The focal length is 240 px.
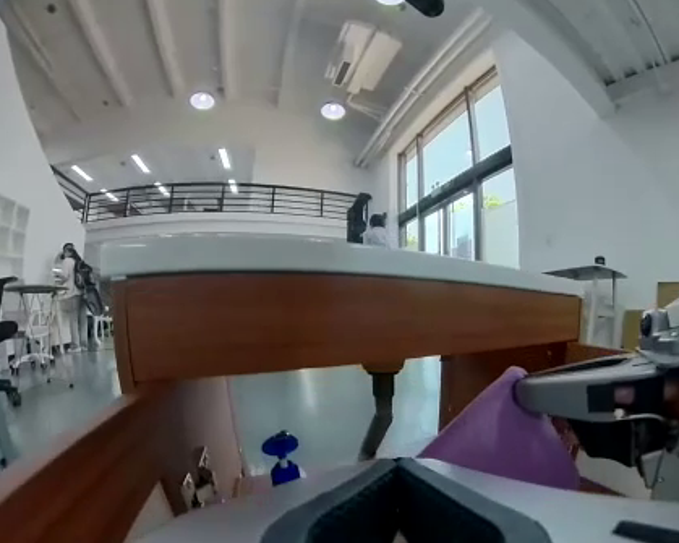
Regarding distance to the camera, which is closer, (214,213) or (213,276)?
(213,276)

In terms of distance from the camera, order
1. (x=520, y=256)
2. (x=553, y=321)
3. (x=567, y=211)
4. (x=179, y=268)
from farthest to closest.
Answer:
(x=520, y=256)
(x=567, y=211)
(x=553, y=321)
(x=179, y=268)

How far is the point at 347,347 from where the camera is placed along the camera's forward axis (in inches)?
7.20

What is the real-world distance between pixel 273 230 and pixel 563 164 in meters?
5.656

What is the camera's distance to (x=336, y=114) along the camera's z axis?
5318 mm

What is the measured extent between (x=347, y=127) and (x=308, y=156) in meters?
1.350

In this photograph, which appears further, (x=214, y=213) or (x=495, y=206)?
(x=214, y=213)

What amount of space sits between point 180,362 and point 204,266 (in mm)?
66

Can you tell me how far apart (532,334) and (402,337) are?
0.196 m

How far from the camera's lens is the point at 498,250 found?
3.088 m

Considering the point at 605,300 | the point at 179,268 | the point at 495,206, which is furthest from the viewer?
the point at 495,206

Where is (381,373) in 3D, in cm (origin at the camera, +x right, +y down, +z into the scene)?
(6.6, 16.6, 37.0)

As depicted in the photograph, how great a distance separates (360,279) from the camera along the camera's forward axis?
0.192m

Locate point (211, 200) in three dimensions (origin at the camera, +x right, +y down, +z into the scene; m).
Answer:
(-3.238, -1.887, 6.223)

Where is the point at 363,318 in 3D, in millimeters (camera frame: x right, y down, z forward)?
(19, 36, 189)

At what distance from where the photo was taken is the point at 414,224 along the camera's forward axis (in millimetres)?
5278

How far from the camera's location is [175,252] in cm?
16.1

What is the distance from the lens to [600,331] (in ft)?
3.985

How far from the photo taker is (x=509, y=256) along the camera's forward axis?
2.881 meters

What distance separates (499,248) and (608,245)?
5.409 ft

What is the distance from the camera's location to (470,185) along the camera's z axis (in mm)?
3623

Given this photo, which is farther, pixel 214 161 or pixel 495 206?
pixel 214 161

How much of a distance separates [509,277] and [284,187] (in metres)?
6.706
